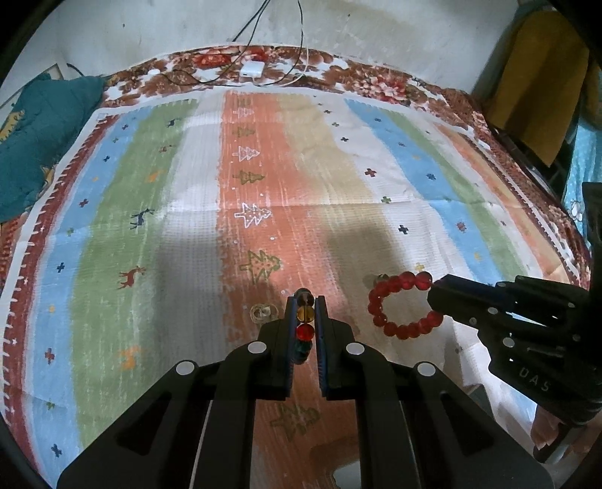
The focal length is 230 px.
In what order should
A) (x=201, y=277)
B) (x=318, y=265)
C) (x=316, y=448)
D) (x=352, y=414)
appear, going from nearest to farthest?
(x=316, y=448), (x=352, y=414), (x=201, y=277), (x=318, y=265)

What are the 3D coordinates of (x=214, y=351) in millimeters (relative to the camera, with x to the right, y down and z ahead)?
(-77, 87, 172)

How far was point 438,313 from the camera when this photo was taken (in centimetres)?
13.1

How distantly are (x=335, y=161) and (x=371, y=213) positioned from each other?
11.8cm

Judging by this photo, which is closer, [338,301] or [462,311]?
[462,311]

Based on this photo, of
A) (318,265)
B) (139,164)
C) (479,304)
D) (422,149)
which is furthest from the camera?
(422,149)

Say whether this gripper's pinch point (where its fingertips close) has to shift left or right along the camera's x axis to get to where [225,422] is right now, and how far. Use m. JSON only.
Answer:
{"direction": "left", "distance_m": 0.020}

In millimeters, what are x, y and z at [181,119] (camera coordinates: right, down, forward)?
(-251, -262, 366)

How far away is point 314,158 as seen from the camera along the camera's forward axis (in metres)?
0.35

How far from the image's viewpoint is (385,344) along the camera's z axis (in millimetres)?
203

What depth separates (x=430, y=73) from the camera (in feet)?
2.48

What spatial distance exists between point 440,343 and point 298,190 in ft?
0.85

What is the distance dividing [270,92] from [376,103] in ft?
1.08

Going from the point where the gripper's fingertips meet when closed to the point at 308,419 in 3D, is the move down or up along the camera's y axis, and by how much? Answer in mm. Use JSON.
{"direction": "down", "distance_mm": 107}

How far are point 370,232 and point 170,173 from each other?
28.8 centimetres

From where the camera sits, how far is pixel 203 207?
0.839 ft

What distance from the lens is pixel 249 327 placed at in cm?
19.2

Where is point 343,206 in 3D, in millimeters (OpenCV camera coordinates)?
(51, -55, 299)

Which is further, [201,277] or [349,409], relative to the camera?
[201,277]

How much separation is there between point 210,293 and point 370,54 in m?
1.06

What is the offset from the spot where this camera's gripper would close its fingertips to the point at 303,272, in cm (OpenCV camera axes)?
(-0.2, -1.1, 10.4)

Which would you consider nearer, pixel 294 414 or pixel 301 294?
pixel 301 294

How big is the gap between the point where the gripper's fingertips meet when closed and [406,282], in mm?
73

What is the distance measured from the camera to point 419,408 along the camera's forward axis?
51 mm

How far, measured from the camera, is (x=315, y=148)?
1.215ft

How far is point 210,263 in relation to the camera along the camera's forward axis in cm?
21.9

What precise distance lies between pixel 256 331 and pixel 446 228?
309 millimetres
